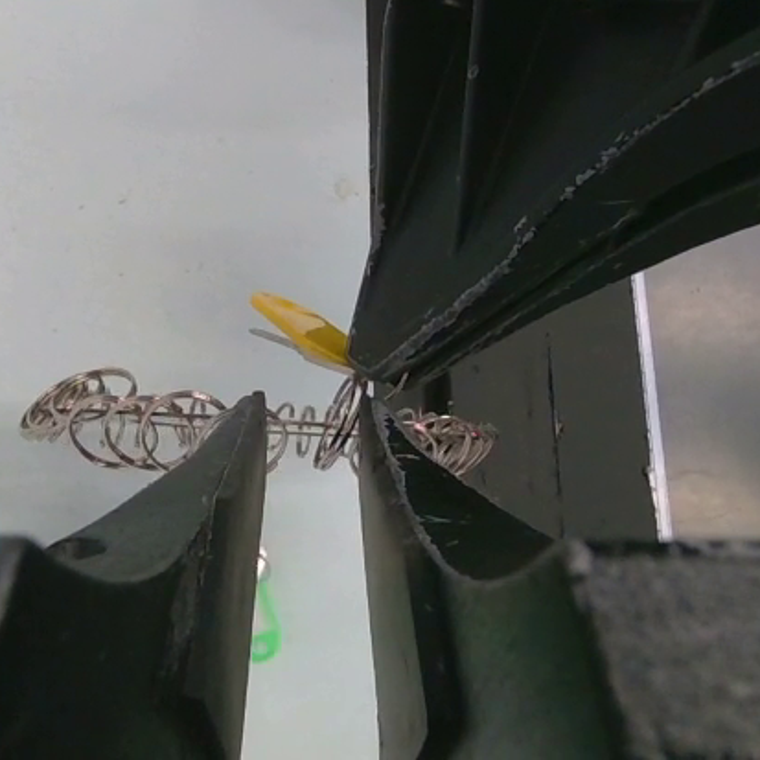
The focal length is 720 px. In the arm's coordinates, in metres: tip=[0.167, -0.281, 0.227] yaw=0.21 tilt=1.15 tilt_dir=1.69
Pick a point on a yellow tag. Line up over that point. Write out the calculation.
Yellow tag: at (321, 341)
Going straight down, the gripper lands at: (228, 472)
Error right in the picture ≈ 0.004 m
Error up in the picture ≈ 0.017 m
Picture right, in the arm's axes = (cos(yaw), sin(yaw)) = (cos(0.21), sin(0.21)) = (0.978, 0.208)
Picture up, in the arm's axes = (-sin(yaw), cos(yaw)) = (-0.208, 0.978)
Move = error right × picture right + error up × picture up = 0.004 × (0.978, 0.208) + 0.017 × (-0.208, 0.978) = (0.000, 0.017) m
New position = tip + move = (0.167, -0.281) + (0.000, 0.017) = (0.167, -0.264) m
Distance to move = √(0.000² + 0.017²) = 0.017 m
Already lined up (within 0.02 m)? 0.017 < 0.02, so yes
